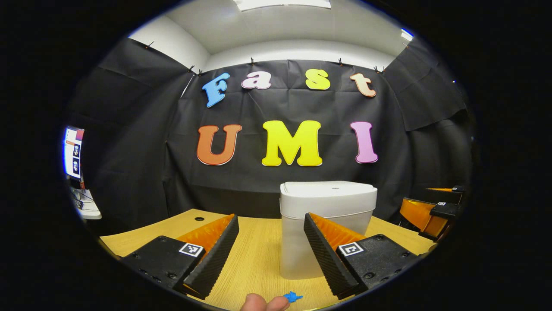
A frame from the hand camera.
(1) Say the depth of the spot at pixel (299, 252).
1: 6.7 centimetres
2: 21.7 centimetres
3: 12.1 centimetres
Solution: 2
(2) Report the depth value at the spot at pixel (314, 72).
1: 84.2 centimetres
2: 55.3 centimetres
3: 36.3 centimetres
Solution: 1
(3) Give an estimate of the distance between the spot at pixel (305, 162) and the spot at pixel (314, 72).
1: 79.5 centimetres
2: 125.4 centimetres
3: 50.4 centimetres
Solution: 1
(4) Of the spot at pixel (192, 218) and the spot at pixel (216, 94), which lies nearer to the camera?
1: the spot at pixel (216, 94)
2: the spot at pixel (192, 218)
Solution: 2
